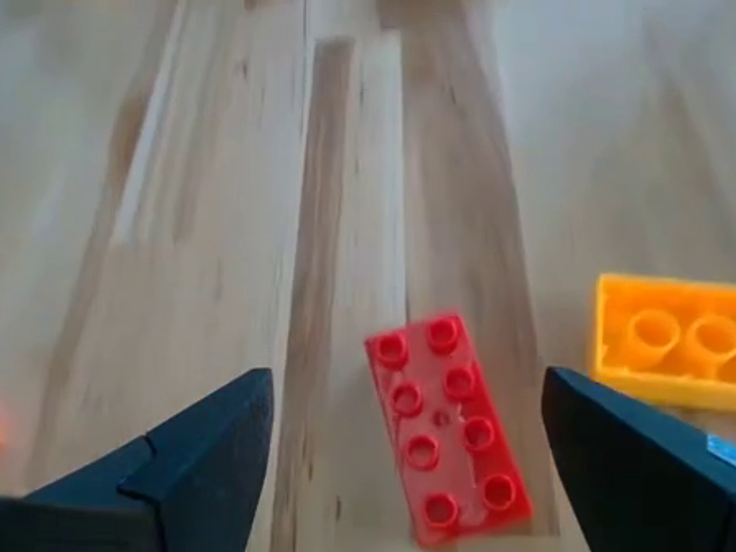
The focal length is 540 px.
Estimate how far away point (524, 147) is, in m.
0.22
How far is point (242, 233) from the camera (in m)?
0.23
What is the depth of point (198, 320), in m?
0.21
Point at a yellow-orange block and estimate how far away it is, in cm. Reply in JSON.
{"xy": [717, 345], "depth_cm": 15.0}
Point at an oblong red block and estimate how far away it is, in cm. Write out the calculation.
Location: (448, 430)
Endpoints: (421, 320), (475, 534)
Apparent size = √((475 − 421)² + (534 − 320)²) = 221 px
True size ≈ 6.3 cm
Depth = focal length × true size / apparent size = 540 × 6.3 / 221 = 15.4 cm
